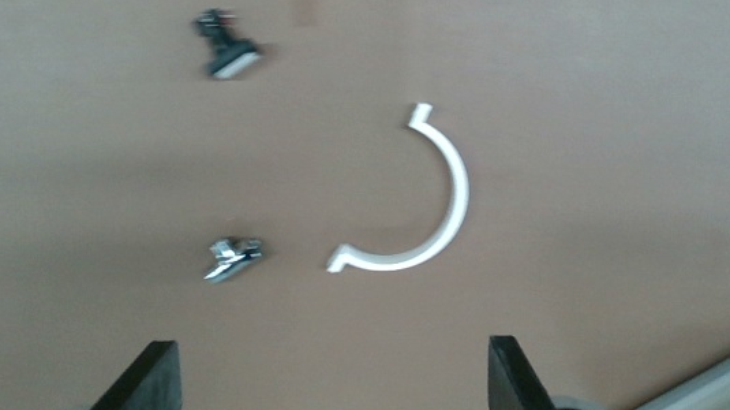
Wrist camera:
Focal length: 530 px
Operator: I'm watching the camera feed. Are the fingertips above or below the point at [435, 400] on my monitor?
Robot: above
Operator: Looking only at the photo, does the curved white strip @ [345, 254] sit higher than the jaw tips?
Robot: yes
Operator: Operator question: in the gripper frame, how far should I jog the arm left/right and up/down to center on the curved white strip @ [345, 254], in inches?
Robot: 1 inch left; 3 inches down
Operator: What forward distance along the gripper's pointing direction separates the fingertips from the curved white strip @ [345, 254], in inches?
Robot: 15 inches
